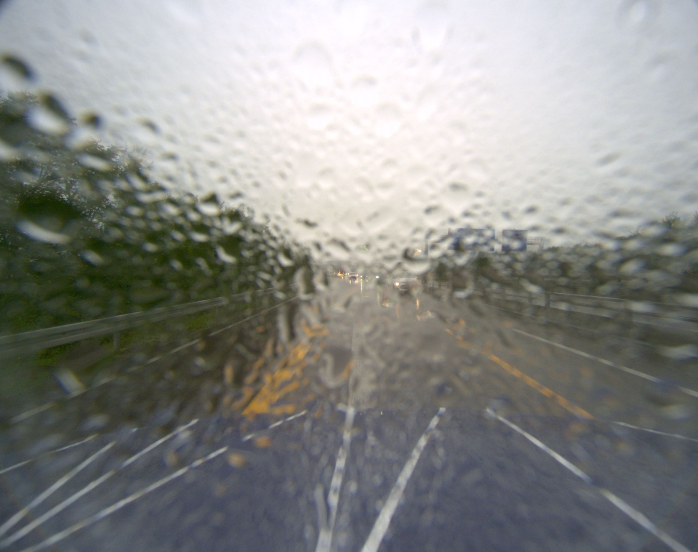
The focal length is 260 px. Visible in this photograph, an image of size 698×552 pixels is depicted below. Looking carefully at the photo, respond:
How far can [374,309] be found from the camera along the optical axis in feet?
37.6

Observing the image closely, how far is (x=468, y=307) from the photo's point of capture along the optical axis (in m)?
12.6

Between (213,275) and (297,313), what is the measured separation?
8.11m

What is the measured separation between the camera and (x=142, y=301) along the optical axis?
1090 centimetres

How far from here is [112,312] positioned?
920cm

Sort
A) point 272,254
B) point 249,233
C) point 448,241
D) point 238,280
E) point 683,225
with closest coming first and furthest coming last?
1. point 238,280
2. point 249,233
3. point 272,254
4. point 683,225
5. point 448,241

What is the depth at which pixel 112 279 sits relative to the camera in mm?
9418

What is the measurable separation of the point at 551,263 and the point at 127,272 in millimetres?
60968

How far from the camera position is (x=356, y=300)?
15.2 m

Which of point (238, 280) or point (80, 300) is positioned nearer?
point (80, 300)

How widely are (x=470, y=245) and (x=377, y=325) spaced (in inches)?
1912

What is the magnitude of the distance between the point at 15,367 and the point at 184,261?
1066 centimetres

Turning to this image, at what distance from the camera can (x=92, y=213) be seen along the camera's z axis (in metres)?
10.3

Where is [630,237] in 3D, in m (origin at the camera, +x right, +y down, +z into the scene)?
(40.17, -5.49, 36.71)

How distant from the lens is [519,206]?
4935cm

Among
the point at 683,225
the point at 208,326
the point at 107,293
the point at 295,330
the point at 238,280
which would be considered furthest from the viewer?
the point at 683,225

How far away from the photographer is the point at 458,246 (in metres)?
50.4

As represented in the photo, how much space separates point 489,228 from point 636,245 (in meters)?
20.1

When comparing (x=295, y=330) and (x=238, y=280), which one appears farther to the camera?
(x=238, y=280)

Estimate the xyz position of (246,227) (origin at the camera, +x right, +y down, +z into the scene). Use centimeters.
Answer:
(-883, -415, 2287)

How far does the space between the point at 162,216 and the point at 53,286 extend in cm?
532

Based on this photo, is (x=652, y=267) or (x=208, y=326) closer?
(x=208, y=326)

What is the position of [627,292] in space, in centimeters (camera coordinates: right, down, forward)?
(1369, 82, 1263)
